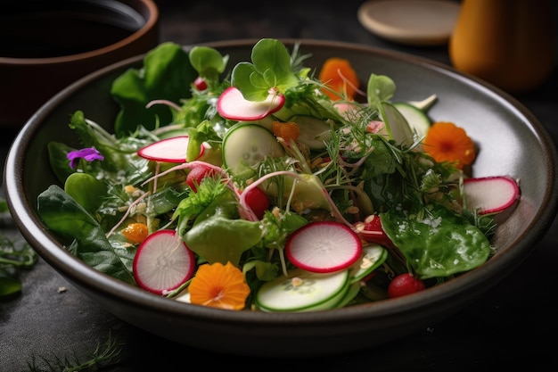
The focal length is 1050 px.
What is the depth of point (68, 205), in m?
0.522
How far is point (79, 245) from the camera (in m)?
0.520
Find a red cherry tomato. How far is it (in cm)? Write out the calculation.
Pixel: (405, 285)
Endpoints: (388, 289), (422, 281)
Span in the image = √((422 - 388)² + (289 - 281)²) = 35 px
True span ≈ 1.7 cm
Depth = focal length · true span / span in the image = 1050 · 1.7 / 35 = 51.0 cm
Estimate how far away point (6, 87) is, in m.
0.673
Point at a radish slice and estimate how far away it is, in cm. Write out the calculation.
Pixel: (324, 247)
Endpoints: (285, 249), (361, 245)
Span in the image = √((361 - 285)² + (249 - 245)²) = 76 px
True span ≈ 3.6 cm
Depth = focal length · true span / span in the image = 1050 · 3.6 / 76 = 49.7 cm
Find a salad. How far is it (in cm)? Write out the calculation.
Pixel: (269, 185)
Endpoints: (52, 167), (515, 202)
Span in the image = √((515 - 52)² + (202 - 167)²) = 464 px
True span ≈ 23.6 cm
Depth = focal length · true span / span in the image = 1050 · 23.6 / 464 = 53.4 cm
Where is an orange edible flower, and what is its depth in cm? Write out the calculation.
Pixel: (219, 286)
Endpoints: (190, 283), (249, 291)
Span in the image = √((249 - 190)² + (291 - 283)²) = 60 px
True span ≈ 2.7 cm
Depth = focal length · true span / span in the image = 1050 · 2.7 / 60 = 47.2 cm
